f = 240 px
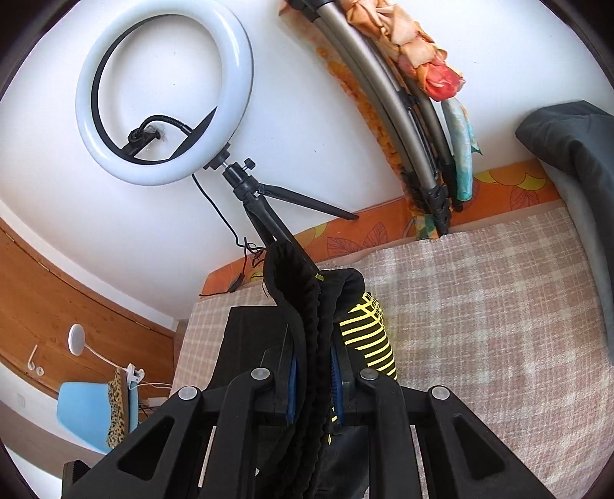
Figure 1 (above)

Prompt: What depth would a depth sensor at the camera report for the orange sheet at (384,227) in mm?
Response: 321

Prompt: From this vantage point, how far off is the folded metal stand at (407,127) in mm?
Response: 162

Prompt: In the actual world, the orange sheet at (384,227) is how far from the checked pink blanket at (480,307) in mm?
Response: 178

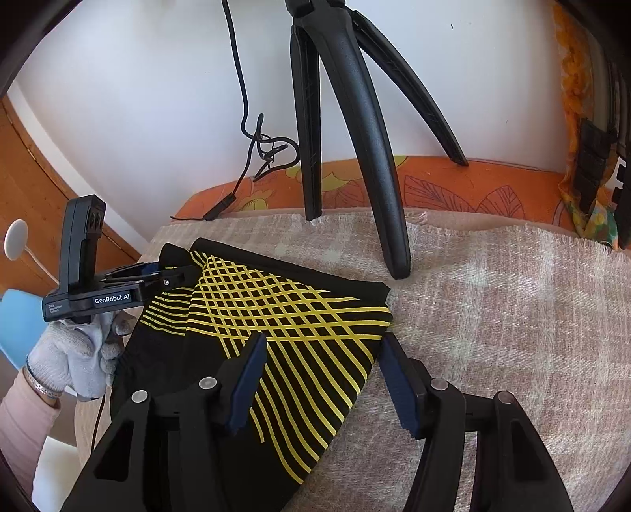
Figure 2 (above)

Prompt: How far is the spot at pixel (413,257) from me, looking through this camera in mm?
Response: 139

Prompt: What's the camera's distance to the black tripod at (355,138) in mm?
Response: 105

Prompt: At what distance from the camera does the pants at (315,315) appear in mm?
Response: 139

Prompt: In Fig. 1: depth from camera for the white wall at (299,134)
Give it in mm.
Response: 265

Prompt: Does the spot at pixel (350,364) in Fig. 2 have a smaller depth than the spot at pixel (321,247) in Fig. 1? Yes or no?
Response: yes

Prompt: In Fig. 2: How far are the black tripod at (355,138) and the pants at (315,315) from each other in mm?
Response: 99

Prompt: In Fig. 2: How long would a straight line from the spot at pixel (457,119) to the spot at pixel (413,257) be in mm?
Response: 134

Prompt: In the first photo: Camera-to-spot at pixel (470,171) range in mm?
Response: 177

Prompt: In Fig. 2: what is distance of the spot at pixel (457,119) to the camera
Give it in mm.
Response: 149

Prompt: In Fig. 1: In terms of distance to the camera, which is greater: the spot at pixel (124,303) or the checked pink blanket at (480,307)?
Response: spot at pixel (124,303)

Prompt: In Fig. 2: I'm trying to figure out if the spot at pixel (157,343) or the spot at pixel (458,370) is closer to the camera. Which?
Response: spot at pixel (458,370)

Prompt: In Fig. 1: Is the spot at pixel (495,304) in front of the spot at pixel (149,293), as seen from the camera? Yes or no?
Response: yes

